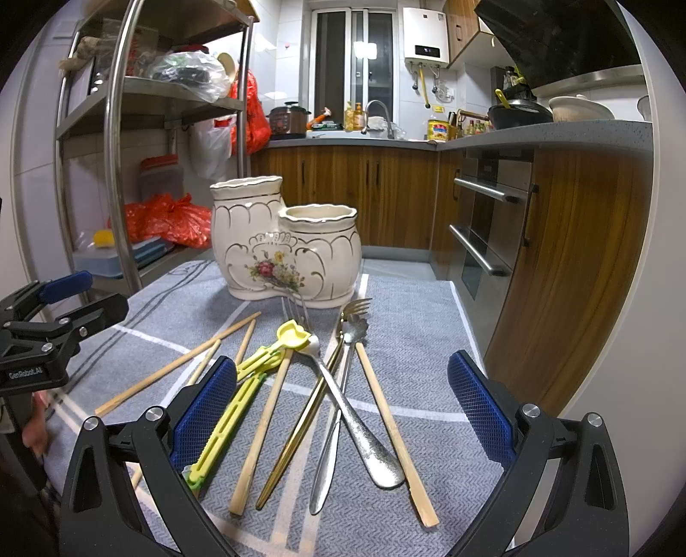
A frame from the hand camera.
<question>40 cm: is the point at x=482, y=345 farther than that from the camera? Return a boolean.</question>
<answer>true</answer>
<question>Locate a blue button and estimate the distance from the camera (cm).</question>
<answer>blue button not found</answer>
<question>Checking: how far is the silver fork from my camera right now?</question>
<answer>17.1 cm</answer>
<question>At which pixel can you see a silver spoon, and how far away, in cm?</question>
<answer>x=334, y=428, 15.1 cm</answer>
